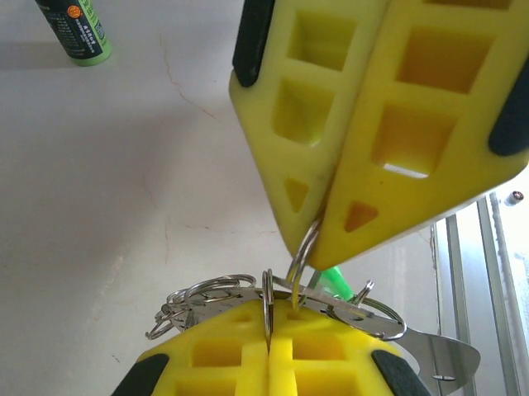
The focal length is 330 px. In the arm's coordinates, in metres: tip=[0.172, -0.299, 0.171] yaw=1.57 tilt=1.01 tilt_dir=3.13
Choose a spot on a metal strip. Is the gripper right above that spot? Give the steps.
Metal strip: at (488, 235)
Spot straight below the gripper: (269, 366)
Offset right in the image: about 0.191 m
Offset up in the image: about 0.099 m
Image right, in the arm's axes = (cos(yaw), sin(yaw)) = (cos(1.57), sin(1.57)) = (0.001, 1.000)
Image up, in the arm's axes = (-sin(yaw), cos(yaw)) = (-1.000, 0.001)
Move = offset right * image right + offset up * image up = 0.191 * (0.001, 1.000) + 0.099 * (-1.000, 0.001) = (-0.099, 0.191) m
Target = tip + move = (0.172, -0.299) + (-0.099, 0.191) = (0.073, -0.108) m
Length of the move = sqrt((-0.099)^2 + 0.191^2) = 0.215 m
Lined up (within 0.02 m)? 0.215 >= 0.02, so no
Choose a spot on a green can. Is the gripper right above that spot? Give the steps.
Green can: at (74, 22)
Spot straight below the gripper: (269, 366)
Offset right in the image: about -0.203 m
Offset up in the image: about 0.320 m
Image right, in the arm's axes = (cos(yaw), sin(yaw)) = (cos(1.57), sin(1.57)) = (0.001, 1.000)
Image up, in the arm's axes = (-sin(yaw), cos(yaw)) = (-1.000, 0.001)
Move = offset right * image right + offset up * image up = -0.203 * (0.001, 1.000) + 0.320 * (-1.000, 0.001) = (-0.320, -0.203) m
Target = tip + move = (0.172, -0.299) + (-0.320, -0.203) = (-0.148, -0.502) m
Length of the move = sqrt((-0.320)^2 + (-0.203)^2) = 0.379 m
Lined up (within 0.02 m)? 0.379 >= 0.02, so no
